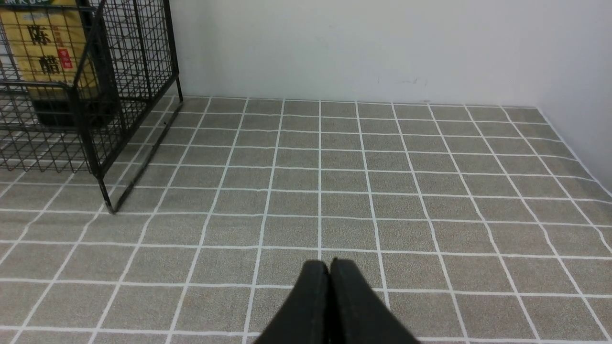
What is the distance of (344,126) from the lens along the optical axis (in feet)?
1.725

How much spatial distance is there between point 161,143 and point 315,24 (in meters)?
0.229

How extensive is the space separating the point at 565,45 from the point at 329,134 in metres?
0.313

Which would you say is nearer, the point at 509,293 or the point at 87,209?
the point at 509,293

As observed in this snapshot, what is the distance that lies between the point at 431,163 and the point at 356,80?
169 millimetres

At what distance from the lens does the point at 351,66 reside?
0.556m

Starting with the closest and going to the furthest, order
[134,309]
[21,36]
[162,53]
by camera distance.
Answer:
[134,309]
[21,36]
[162,53]

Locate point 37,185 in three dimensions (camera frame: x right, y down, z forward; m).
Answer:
(-0.259, 0.005, 0.406)

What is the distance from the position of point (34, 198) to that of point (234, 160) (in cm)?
18.2

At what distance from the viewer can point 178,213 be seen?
14.90 inches

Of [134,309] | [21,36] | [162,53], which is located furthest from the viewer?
[162,53]

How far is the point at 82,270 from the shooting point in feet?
1.052

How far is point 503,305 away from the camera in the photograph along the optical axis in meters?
0.310

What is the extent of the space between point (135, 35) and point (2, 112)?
0.633ft

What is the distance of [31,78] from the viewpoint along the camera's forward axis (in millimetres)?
377

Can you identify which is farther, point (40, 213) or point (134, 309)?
point (40, 213)

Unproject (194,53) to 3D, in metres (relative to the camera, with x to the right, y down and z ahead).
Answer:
(-0.152, -0.159, 0.547)

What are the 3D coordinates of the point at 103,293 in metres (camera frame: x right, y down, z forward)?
(-0.147, 0.079, 0.304)

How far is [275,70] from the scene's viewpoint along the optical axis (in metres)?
0.560

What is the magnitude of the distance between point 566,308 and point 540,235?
80 mm

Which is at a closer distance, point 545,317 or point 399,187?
point 545,317

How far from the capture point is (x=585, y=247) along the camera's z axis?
36.6 cm

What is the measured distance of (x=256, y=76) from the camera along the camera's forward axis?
56.5cm
